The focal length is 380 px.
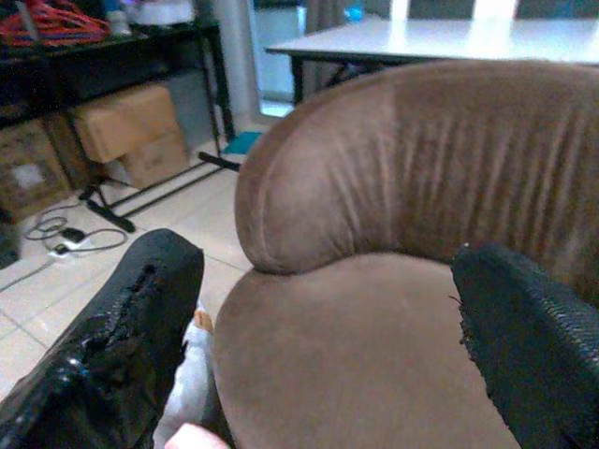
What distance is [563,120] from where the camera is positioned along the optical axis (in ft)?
2.045

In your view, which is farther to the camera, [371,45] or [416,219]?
[371,45]

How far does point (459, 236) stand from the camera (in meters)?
0.724

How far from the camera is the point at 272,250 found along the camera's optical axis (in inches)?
28.67

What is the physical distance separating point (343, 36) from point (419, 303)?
0.837m

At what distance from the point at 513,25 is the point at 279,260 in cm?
101.2

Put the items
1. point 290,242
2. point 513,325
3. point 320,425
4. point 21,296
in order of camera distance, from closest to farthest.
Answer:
point 513,325 → point 320,425 → point 290,242 → point 21,296

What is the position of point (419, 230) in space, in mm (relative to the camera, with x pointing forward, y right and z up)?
(759, 237, -19)

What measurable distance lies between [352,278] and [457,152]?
0.305 m

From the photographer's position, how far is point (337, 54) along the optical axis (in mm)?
946

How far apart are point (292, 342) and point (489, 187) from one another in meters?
0.439

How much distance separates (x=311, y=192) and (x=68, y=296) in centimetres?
104.4

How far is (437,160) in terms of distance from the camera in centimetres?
71.2

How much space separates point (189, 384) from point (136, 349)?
59.9cm

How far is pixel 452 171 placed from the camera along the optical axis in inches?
27.71

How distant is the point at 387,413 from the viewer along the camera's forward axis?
0.491 metres

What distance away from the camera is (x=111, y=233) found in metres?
1.590

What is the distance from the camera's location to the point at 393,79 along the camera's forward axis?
0.756m

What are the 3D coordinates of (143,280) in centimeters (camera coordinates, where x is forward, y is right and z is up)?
(7.3, -3.0, -1.1)

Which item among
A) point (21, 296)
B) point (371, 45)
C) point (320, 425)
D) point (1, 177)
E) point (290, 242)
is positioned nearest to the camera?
point (320, 425)

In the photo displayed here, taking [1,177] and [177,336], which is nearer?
[177,336]

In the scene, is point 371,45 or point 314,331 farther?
point 371,45

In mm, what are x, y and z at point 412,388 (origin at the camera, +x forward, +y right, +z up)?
(516, 151, -228)
